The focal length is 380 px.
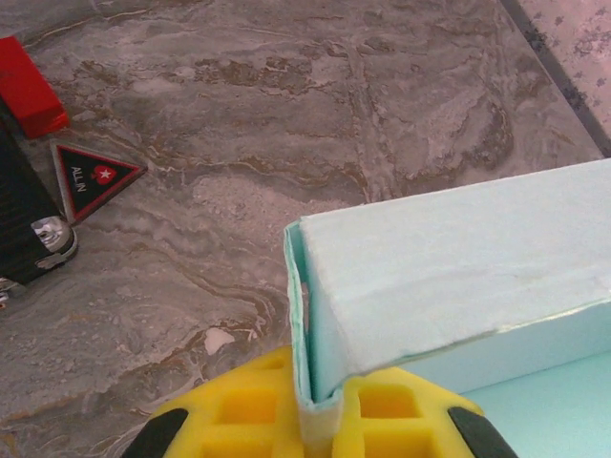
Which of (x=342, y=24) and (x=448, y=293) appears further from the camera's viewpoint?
(x=342, y=24)

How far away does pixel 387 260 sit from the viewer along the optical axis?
68 mm

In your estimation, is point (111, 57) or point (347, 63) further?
point (347, 63)

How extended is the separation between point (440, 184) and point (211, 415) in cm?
39.0

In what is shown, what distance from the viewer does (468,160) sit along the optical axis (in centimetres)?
43.5

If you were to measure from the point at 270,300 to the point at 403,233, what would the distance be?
9.65 inches

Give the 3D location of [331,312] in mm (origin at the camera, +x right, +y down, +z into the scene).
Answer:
(3, 13, 61)

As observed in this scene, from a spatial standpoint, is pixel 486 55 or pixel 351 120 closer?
pixel 351 120

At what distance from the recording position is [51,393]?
23.8 cm

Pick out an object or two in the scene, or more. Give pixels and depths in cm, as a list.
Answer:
- red-edged black triangle (93, 177): 27.6 cm
- red block (29, 88): 25.6 cm

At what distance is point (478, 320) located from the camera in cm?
5.7

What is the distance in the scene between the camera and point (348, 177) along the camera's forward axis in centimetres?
36.8

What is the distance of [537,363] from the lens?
5.96 inches

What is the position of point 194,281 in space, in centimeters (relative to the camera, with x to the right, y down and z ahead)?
(-9.0, 4.0, 28.9)

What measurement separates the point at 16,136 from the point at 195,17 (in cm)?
19.1

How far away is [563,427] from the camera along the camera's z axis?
0.144m

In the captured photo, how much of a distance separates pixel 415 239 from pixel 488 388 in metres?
0.113

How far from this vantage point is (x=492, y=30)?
0.527 m
